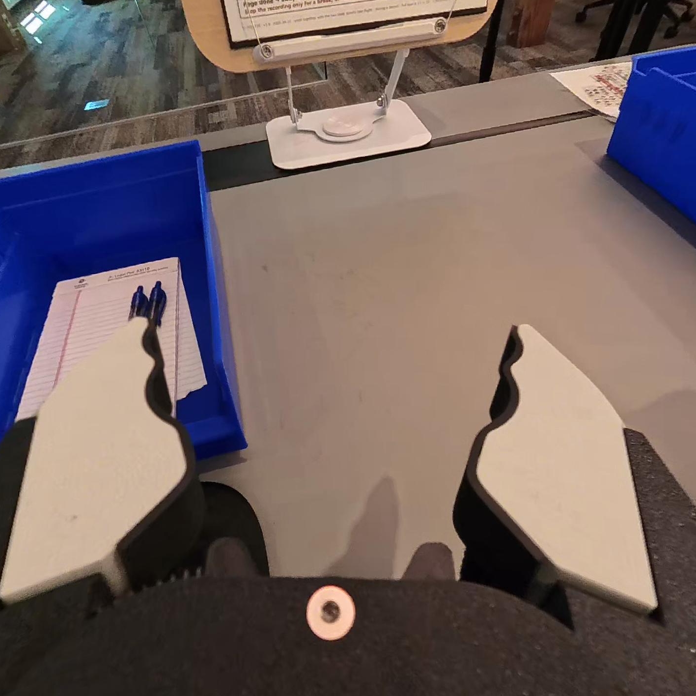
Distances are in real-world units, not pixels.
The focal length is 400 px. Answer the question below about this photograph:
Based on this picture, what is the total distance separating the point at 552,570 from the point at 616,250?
16.87 inches

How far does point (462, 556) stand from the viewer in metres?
0.24

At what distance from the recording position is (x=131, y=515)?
0.209ft

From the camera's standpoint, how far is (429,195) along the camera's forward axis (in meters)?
0.47

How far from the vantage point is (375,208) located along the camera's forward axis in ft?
1.52

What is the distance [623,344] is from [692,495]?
11.9 centimetres

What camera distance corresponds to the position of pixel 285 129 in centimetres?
59.4

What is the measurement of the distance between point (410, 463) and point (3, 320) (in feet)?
1.20

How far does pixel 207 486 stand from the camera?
264 mm

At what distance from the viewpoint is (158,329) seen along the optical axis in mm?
355

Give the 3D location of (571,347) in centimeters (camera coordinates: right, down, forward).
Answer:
(18.3, -0.2, 33.1)

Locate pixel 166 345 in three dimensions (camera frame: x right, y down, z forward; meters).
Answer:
(-0.161, -0.003, 0.344)

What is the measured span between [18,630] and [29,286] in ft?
1.44

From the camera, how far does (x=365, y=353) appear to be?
13.32 inches

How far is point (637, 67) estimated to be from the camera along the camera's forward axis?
0.43m

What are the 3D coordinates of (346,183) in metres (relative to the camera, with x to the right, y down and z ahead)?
(-0.003, -0.212, 0.500)
